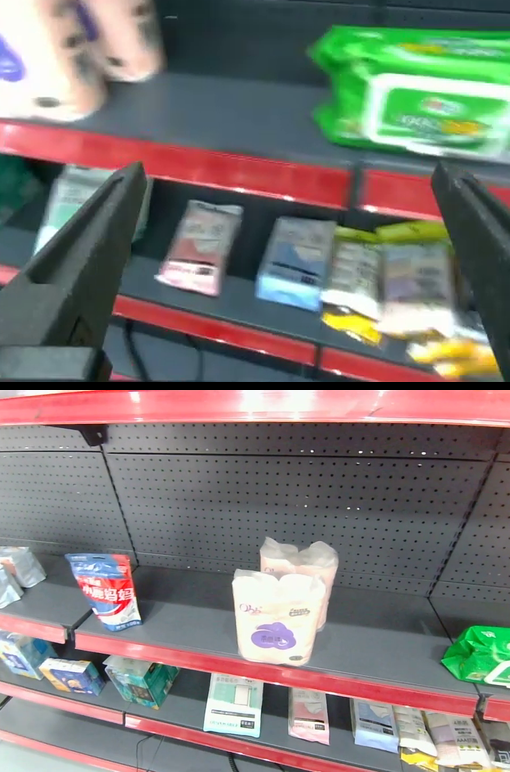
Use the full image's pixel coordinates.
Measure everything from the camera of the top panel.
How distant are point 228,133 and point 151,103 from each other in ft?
0.394

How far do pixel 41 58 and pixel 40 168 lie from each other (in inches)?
25.94

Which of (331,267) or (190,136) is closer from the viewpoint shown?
(190,136)

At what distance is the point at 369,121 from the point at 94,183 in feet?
2.130

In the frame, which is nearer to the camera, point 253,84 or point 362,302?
point 253,84

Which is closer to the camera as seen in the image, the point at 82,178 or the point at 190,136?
the point at 190,136

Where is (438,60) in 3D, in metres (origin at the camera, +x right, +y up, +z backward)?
(0.144, 0.102, -0.294)

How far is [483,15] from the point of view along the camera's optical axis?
495 millimetres

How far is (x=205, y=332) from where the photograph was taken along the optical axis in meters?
0.701

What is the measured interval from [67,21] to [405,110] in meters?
0.343

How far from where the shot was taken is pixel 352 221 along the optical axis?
808mm

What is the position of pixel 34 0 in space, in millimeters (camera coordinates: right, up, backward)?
(-205, 177, -349)

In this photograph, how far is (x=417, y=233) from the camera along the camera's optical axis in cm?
73.5

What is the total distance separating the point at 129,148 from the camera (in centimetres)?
41.5

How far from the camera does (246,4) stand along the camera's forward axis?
0.572 metres

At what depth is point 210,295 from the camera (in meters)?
0.725

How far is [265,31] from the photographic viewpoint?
567 millimetres
